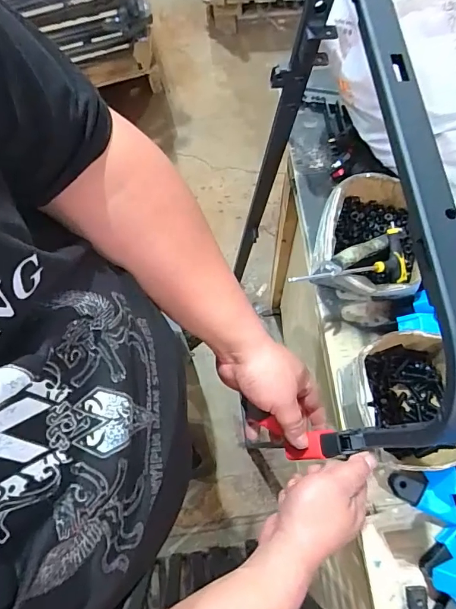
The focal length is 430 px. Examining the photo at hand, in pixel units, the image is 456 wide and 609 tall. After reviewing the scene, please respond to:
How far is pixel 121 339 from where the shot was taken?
0.28m

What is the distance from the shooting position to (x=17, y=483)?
217 mm

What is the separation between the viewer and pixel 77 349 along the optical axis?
0.25 m

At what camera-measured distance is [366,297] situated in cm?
61.8

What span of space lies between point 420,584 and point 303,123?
0.68 metres

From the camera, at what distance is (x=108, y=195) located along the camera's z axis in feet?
1.03

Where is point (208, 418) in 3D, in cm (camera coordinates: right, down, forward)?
(-5.9, 34.5, 129.3)

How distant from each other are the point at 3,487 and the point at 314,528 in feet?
0.84

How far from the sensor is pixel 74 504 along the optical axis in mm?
225

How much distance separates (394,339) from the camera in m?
0.55

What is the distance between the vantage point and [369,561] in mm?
525

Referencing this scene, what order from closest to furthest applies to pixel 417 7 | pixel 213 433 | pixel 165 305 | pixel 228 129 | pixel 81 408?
pixel 81 408 → pixel 165 305 → pixel 417 7 → pixel 213 433 → pixel 228 129

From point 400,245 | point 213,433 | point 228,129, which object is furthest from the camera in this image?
point 228,129

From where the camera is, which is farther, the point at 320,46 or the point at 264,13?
the point at 264,13

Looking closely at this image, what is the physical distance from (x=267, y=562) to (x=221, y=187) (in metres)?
1.37

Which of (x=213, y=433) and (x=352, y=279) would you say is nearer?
(x=352, y=279)

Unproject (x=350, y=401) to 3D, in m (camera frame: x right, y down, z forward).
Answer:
(0.153, 0.121, 0.535)

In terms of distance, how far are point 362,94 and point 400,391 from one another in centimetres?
38.9

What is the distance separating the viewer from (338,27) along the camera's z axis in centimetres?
52.1

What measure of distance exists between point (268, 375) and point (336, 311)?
9.48 inches

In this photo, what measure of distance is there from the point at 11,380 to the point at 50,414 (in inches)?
2.12

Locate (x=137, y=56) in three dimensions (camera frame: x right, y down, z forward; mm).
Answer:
(-307, -841, 1478)

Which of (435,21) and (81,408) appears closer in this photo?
(81,408)
